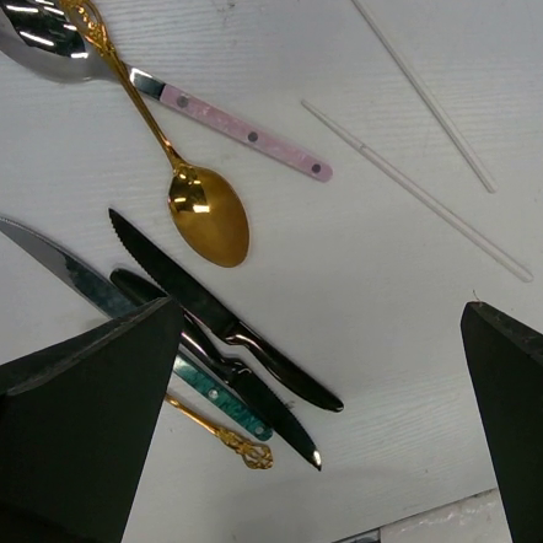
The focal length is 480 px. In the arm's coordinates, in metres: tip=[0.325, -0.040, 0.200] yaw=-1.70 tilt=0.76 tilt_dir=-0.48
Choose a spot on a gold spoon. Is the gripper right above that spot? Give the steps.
Gold spoon: at (209, 214)
Where the gripper would land: (249, 237)
Gap right in the picture ≈ -0.024 m
Gap up in the picture ≈ 0.015 m
Picture right, in the arm's axes = (cos(yaw), sin(yaw)) = (cos(-1.70), sin(-1.70)) = (-0.129, -0.992)
Picture up, in the arm's axes = (-sin(yaw), cos(yaw)) = (0.992, -0.129)
Move = gap right * picture right + gap up * picture up = -0.024 * (-0.129, -0.992) + 0.015 * (0.992, -0.129) = (0.018, 0.022) m
Goal = tip + move = (0.325, -0.040) + (0.018, 0.022) = (0.343, -0.018) m
Distance to move = sqrt(0.018^2 + 0.022^2) = 0.028 m
Lined up (within 0.02 m)? 0.028 >= 0.02, so no
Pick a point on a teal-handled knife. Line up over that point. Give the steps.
Teal-handled knife: at (64, 265)
Where the gripper would land: (249, 237)
Gap right in the picture ≈ -0.111 m
Gap up in the picture ≈ -0.016 m
Picture right, in the arm's axes = (cos(yaw), sin(yaw)) = (cos(-1.70), sin(-1.70)) = (-0.129, -0.992)
Picture up, in the arm's axes = (-sin(yaw), cos(yaw)) = (0.992, -0.129)
Move = gap right * picture right + gap up * picture up = -0.111 * (-0.129, -0.992) + (-0.016) * (0.992, -0.129) = (-0.002, 0.112) m
Goal = tip + move = (0.325, -0.040) + (-0.002, 0.112) = (0.323, 0.072) m
Distance to move = sqrt((-0.002)^2 + 0.112^2) = 0.112 m
Lined up before moving (within 0.02 m)? 0.112 >= 0.02, so no
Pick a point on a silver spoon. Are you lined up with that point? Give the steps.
Silver spoon: at (22, 20)
Where the gripper would land: (249, 237)
Gap right in the picture ≈ -0.113 m
Gap up in the picture ≈ 0.116 m
Picture right, in the arm's axes = (cos(yaw), sin(yaw)) = (cos(-1.70), sin(-1.70)) = (-0.129, -0.992)
Picture up, in the arm's axes = (-sin(yaw), cos(yaw)) = (0.992, -0.129)
Move = gap right * picture right + gap up * picture up = -0.113 * (-0.129, -0.992) + 0.116 * (0.992, -0.129) = (0.130, 0.097) m
Goal = tip + move = (0.325, -0.040) + (0.130, 0.097) = (0.455, 0.057) m
Distance to move = sqrt(0.130^2 + 0.097^2) = 0.162 m
Lined up (within 0.02 m)? 0.162 >= 0.02, so no
